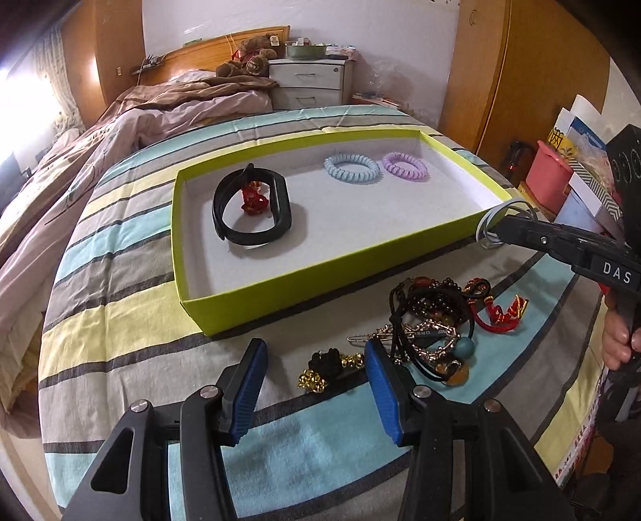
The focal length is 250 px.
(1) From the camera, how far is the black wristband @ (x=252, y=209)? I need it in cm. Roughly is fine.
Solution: It's about 18 centimeters away.
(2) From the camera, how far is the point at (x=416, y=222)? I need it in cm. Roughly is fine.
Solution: It's about 19 centimeters away.
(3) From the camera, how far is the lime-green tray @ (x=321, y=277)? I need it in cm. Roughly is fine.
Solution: It's about 13 centimeters away.
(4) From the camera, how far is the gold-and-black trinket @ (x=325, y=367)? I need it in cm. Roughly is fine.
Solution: It's about 11 centimeters away.
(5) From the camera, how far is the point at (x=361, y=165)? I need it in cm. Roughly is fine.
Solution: It's about 24 centimeters away.
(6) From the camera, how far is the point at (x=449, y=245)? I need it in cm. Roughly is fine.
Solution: It's about 18 centimeters away.
